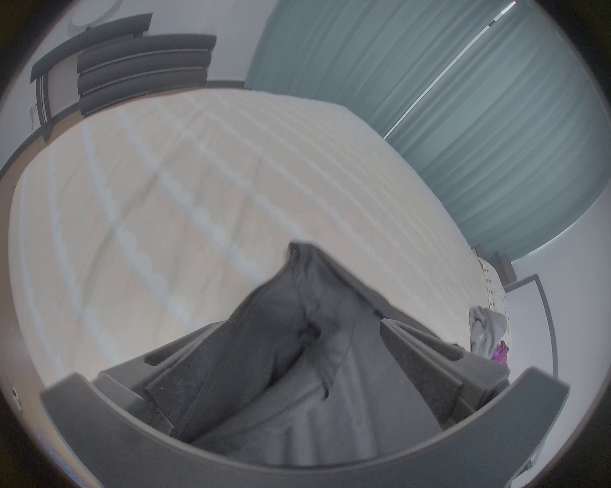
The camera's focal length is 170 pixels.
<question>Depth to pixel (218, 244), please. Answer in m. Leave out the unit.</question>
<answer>0.157</answer>
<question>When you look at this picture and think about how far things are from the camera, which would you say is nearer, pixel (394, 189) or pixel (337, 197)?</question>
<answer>pixel (337, 197)</answer>
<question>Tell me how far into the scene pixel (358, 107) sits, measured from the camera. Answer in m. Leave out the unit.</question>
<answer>1.036</answer>
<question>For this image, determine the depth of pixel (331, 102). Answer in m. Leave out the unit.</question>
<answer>1.118</answer>
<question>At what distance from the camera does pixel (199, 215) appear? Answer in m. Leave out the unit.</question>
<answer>0.159</answer>
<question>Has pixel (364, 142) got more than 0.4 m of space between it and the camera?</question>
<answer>Yes.</answer>
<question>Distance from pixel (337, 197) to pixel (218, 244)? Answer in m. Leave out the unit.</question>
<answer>0.215</answer>
